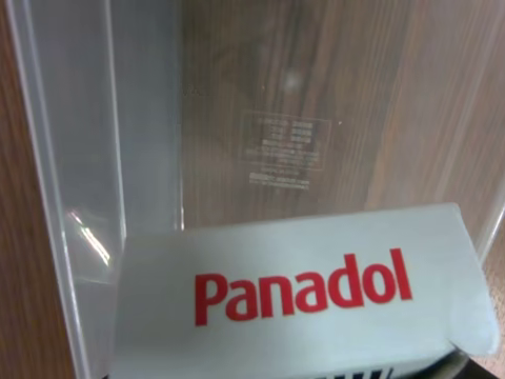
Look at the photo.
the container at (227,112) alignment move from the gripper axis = left: 40 millimeters and up: 28 millimeters
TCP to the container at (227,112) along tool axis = 116 millimeters
